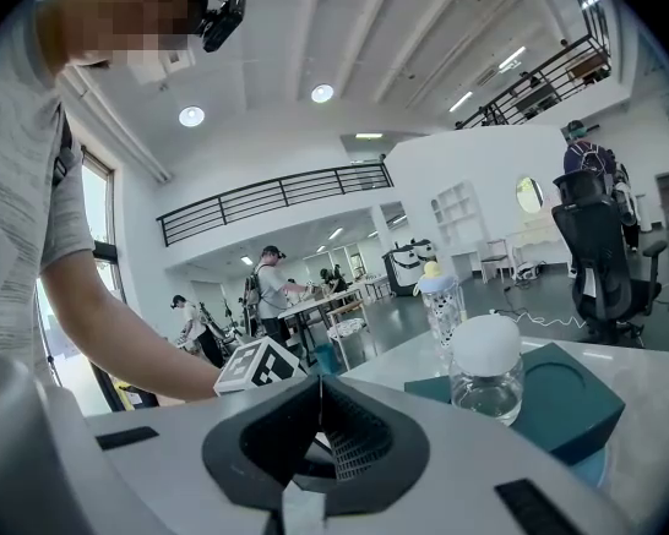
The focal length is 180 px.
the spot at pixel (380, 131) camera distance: 4.8 m
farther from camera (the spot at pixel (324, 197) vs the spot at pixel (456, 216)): the spot at pixel (324, 197)
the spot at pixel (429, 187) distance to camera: 3.8 m
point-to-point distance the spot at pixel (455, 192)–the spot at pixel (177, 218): 5.9 m
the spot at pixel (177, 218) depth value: 3.2 m
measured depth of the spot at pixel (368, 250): 5.8 m
